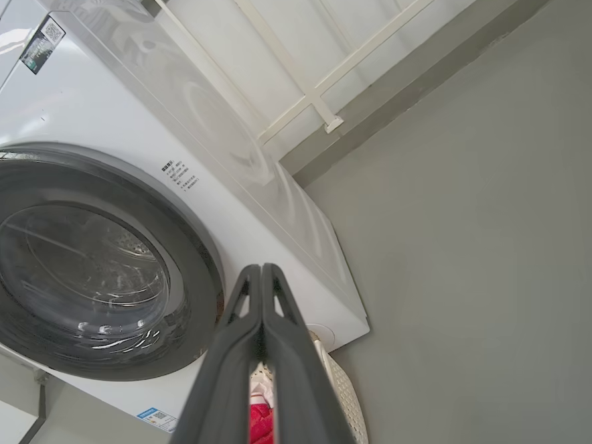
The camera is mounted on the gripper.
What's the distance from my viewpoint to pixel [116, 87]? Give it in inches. 15 inches
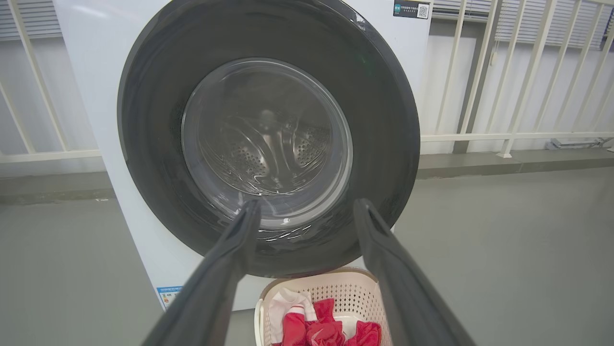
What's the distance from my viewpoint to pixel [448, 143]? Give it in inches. 69 inches
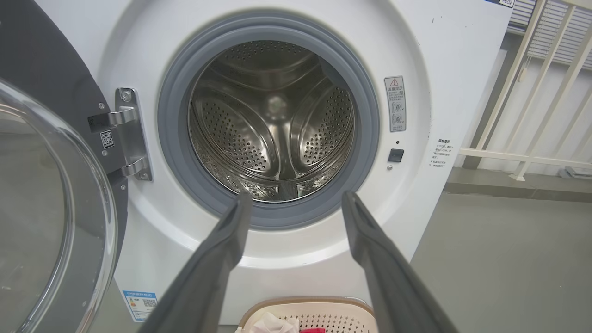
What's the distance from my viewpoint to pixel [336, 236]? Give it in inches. 17 inches
